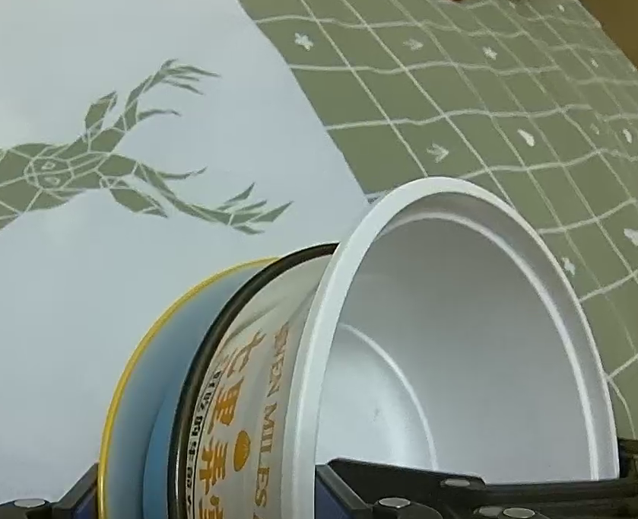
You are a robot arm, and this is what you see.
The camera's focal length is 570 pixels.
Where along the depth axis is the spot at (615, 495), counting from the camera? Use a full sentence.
The photo places the spot at (615, 495) at a depth of 126 mm.
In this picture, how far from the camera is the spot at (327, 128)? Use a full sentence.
Relative to the camera, the spot at (327, 128) sits at a depth of 314 mm.
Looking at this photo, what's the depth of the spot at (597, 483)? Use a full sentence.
Seen from the camera, the spot at (597, 483) lies at a depth of 129 mm.
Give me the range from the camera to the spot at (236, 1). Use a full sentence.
From where the picture was taken, the spot at (236, 1) is about 354 mm away.
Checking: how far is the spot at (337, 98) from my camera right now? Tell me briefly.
The spot at (337, 98) is at a depth of 333 mm.
